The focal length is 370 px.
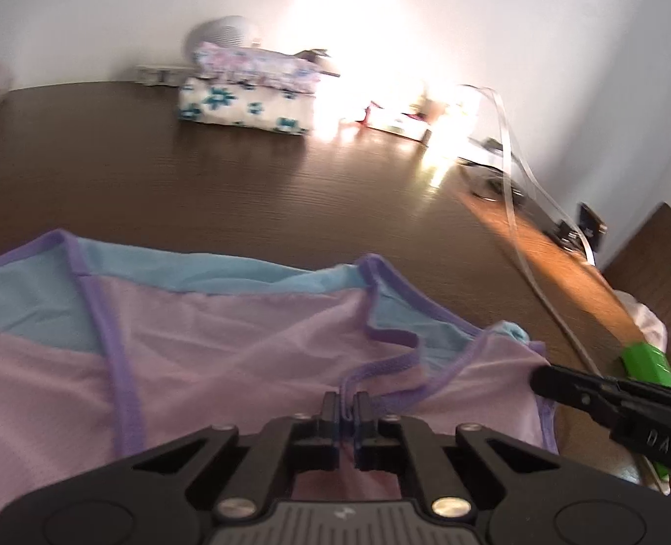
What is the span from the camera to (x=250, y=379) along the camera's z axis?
0.160m

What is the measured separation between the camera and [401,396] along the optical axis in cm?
17.4

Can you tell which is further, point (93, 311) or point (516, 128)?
point (516, 128)

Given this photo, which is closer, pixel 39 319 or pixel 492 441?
pixel 492 441

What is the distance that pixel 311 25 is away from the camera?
1.699 feet

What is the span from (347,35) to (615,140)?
0.781 metres

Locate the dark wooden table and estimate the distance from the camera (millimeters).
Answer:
(247, 191), 297 millimeters

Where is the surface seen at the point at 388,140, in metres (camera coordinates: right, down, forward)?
(0.082, -0.210, 0.546)

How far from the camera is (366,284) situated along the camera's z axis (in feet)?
0.751

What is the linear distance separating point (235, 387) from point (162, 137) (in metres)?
0.303

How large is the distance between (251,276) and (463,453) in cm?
16.0

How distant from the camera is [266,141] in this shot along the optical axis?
1.284 ft

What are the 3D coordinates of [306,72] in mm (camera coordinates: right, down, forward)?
(-34, -230, 373)

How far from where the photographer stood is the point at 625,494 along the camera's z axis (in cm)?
4.4

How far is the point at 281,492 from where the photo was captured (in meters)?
0.067

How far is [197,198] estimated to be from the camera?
270mm

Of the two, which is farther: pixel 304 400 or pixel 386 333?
pixel 386 333

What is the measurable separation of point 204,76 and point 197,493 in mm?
408
